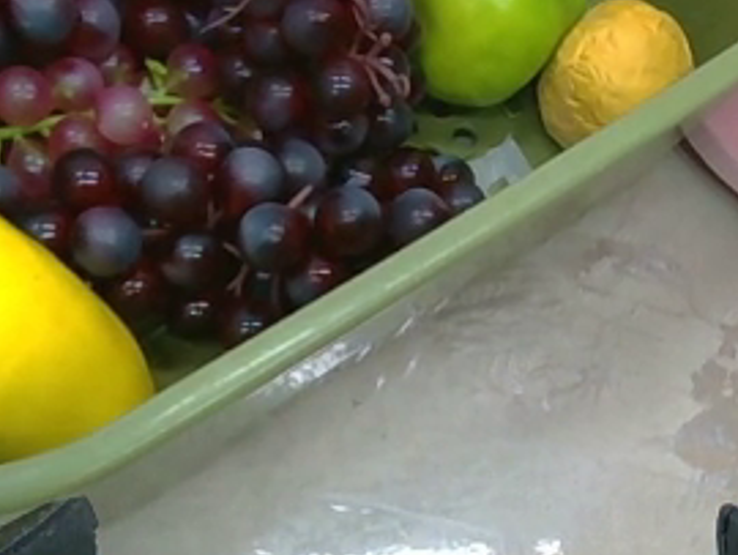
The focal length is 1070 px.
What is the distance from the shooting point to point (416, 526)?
1.243ft

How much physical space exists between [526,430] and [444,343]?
4.6 centimetres

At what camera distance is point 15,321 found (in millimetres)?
273

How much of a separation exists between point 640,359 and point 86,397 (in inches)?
8.87

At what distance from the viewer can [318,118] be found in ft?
1.139

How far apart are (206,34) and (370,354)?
0.419ft

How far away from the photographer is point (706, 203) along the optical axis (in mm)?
455

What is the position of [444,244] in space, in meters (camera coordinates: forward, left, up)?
(0.234, -0.017, 0.007)

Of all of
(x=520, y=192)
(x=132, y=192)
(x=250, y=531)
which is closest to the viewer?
(x=520, y=192)

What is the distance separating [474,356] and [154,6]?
169 mm

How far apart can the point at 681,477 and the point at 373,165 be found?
0.563ft

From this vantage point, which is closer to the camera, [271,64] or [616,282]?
[271,64]

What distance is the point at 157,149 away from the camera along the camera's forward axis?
351mm

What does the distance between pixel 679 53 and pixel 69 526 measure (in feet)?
1.013

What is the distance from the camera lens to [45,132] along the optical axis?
0.352m

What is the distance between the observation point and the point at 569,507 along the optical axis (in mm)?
391

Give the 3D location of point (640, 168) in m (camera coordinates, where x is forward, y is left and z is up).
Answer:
(0.453, -0.117, 0.047)

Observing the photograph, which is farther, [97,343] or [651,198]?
[651,198]

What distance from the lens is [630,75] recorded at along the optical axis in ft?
1.240

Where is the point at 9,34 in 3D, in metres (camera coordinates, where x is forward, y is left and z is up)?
(0.337, 0.108, 0.073)

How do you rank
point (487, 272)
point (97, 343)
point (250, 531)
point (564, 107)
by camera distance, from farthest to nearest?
point (487, 272) → point (564, 107) → point (250, 531) → point (97, 343)

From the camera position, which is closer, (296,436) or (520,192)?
(520,192)

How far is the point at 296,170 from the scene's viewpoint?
346mm
